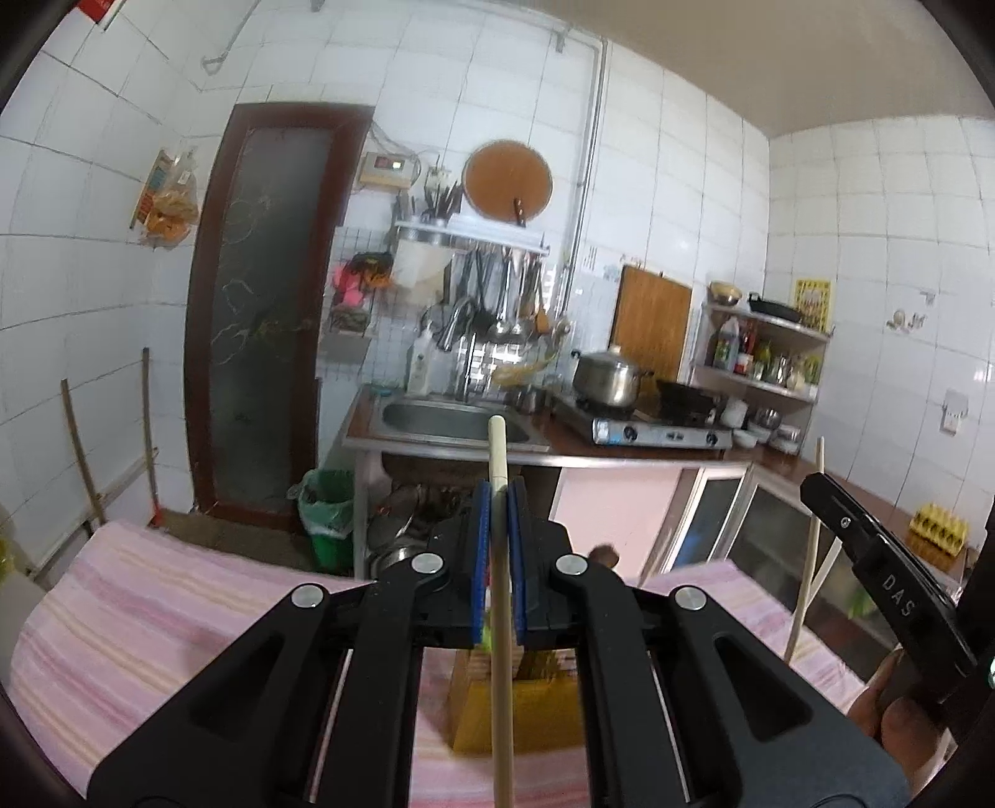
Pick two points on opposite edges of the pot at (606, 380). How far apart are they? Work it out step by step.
Real span ≈ 27.9 cm
Edge pixels: (573, 379), (651, 375)
Apparent span = √((651 - 573)² + (379 - 375)²) = 78 px
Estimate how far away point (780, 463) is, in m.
1.374
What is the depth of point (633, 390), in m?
1.286
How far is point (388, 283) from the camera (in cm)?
128.9
